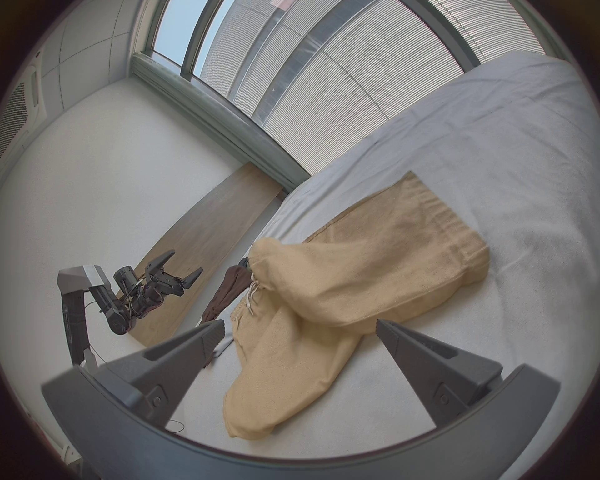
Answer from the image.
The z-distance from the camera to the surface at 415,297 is 0.11 m.
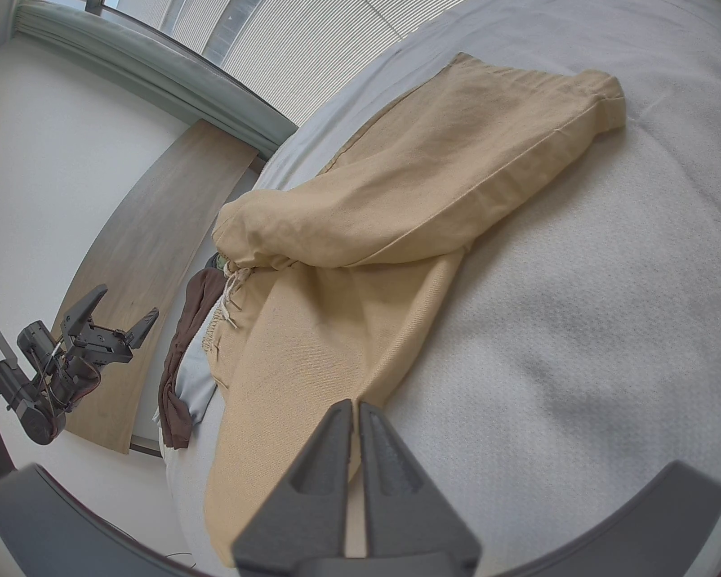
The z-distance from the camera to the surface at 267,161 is 1.18 m.
